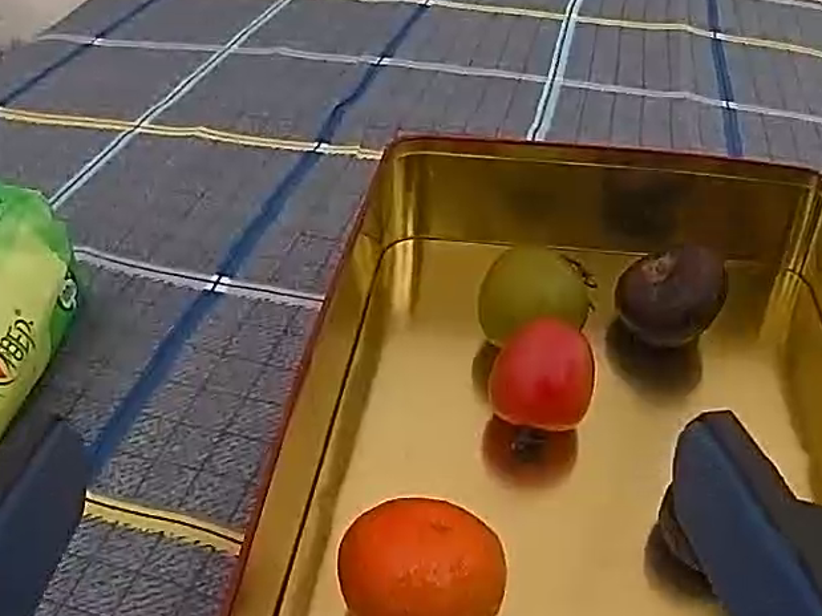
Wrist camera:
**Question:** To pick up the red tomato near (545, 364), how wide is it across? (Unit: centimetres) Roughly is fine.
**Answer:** 3 cm

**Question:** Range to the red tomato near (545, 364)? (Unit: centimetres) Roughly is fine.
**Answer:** 24 cm

